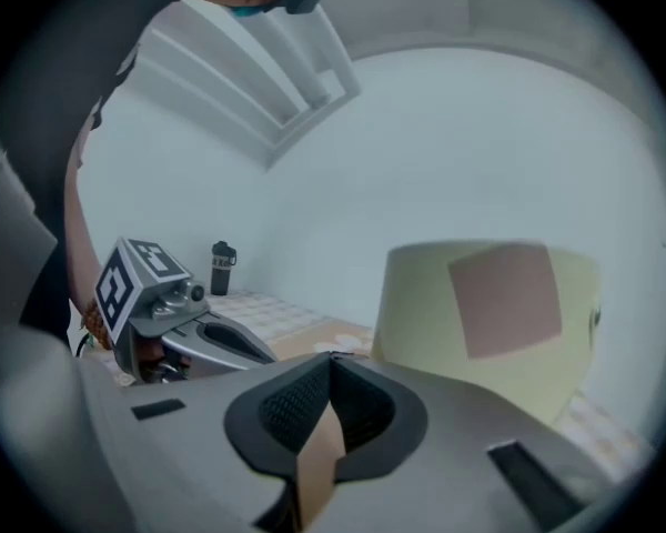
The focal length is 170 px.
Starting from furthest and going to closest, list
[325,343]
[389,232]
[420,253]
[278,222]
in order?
[278,222] > [389,232] > [325,343] > [420,253]

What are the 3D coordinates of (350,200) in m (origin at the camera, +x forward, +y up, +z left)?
(0.597, 0.246, -0.064)

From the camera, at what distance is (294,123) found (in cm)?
83.1

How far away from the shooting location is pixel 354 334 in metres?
0.427

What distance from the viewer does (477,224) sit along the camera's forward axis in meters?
0.403

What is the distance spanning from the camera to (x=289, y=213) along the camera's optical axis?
726 mm

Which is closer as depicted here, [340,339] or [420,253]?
[420,253]

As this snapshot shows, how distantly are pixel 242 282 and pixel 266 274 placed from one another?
18.4 centimetres

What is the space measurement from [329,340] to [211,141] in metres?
0.970

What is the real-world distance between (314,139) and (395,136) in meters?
0.408

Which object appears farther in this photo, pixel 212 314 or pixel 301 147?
pixel 301 147

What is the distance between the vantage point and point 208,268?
2.143 ft

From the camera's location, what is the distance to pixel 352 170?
0.610 meters

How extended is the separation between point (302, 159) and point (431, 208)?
63.9cm

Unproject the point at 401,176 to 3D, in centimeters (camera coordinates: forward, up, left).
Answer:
(52.1, 31.6, -23.8)

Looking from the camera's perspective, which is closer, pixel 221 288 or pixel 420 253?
pixel 420 253

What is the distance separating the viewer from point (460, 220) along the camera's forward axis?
1.406 feet

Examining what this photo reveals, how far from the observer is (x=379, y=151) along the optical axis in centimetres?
56.8

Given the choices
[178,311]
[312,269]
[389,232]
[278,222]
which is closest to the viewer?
[178,311]

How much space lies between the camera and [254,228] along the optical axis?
2.718 ft

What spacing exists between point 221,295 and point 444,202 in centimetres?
86.2

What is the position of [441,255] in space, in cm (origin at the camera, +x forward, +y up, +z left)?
(7.1, 0.5, -5.1)

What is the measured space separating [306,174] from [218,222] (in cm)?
47.1
